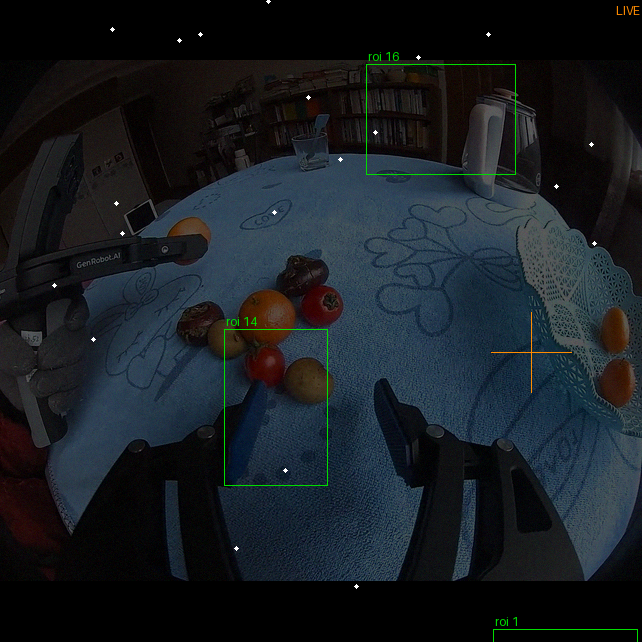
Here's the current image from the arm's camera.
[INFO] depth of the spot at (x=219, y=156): 1.79 m
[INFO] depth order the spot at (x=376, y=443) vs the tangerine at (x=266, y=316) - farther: the tangerine at (x=266, y=316)
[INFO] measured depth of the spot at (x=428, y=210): 0.26 m
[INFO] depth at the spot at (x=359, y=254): 0.22 m
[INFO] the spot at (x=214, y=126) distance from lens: 2.20 m
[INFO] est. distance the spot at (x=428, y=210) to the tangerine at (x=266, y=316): 0.24 m
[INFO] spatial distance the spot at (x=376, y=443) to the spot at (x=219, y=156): 2.52 m
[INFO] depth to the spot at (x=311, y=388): 0.13 m
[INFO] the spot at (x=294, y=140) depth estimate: 0.39 m
